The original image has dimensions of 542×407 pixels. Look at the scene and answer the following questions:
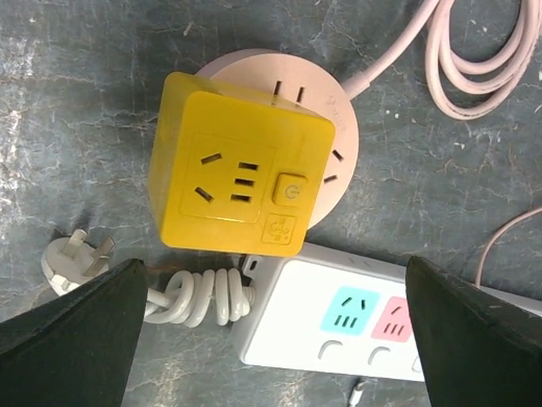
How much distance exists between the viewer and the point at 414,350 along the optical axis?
0.320 meters

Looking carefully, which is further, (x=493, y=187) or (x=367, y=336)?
(x=493, y=187)

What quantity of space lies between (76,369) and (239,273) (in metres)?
0.174

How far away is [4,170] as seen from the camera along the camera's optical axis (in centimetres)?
22.2

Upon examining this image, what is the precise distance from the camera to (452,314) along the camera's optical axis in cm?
10.7

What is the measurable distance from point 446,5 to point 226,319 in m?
0.212

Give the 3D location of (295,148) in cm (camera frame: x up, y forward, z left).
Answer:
(2.0, 16.7, -0.9)

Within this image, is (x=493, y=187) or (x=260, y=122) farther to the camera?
(x=493, y=187)

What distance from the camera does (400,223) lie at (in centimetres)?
31.3

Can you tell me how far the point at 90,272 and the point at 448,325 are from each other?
17.9cm

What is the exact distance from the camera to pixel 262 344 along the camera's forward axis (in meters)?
0.272

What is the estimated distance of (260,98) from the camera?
0.172m

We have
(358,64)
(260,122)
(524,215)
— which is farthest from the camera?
(524,215)

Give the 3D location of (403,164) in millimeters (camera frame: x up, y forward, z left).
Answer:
(26, 296, -88)

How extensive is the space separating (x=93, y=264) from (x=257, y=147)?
0.386 ft

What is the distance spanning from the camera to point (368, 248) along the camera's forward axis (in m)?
0.312

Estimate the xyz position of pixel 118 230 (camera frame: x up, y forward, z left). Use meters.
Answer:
(-0.015, 0.250, 0.084)

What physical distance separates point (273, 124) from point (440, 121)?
0.175 m

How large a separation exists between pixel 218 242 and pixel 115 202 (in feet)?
0.321

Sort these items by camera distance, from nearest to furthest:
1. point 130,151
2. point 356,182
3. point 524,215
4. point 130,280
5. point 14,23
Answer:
point 130,280 < point 14,23 < point 130,151 < point 356,182 < point 524,215

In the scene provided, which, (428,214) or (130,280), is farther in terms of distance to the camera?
(428,214)

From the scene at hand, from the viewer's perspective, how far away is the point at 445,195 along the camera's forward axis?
31.8cm

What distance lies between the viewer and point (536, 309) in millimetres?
362
